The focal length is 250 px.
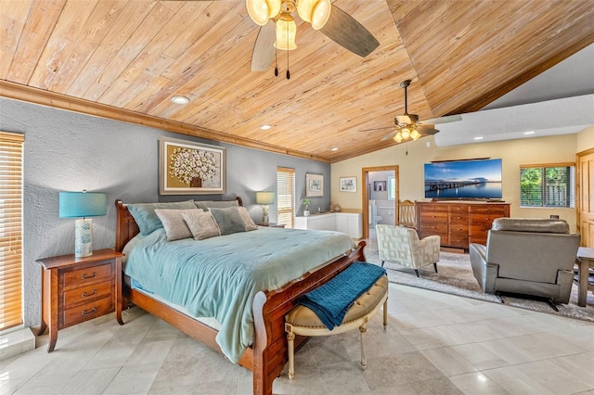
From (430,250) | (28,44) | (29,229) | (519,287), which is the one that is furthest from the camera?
(430,250)

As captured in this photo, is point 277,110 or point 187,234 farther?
point 277,110

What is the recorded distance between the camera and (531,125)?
460 centimetres

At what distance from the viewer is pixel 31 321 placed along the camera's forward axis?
2.50 meters

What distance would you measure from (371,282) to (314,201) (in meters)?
4.84

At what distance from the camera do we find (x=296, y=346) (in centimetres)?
210

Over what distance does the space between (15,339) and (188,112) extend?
2.91 meters

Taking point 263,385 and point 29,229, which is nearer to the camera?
point 263,385

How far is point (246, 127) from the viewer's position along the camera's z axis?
13.9 feet

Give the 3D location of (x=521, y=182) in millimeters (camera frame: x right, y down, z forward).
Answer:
(5042, -344, 5570)

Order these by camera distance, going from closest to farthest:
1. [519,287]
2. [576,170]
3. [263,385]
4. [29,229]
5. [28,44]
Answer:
[263,385] → [28,44] → [29,229] → [519,287] → [576,170]

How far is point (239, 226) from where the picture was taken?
11.4 ft

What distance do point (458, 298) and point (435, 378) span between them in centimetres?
178

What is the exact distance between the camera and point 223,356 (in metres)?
2.14

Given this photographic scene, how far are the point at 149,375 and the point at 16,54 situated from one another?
9.12 ft

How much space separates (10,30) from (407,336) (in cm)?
412

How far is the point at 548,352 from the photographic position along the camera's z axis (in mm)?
2121

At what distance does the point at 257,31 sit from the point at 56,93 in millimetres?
2205

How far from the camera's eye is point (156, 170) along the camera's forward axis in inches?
138

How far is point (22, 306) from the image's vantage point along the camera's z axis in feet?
8.10

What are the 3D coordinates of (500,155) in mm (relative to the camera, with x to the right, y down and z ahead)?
(4695, -973, 5707)

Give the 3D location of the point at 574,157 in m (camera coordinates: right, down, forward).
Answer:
(5.69, -0.83, 5.08)

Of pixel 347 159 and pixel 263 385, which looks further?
pixel 347 159
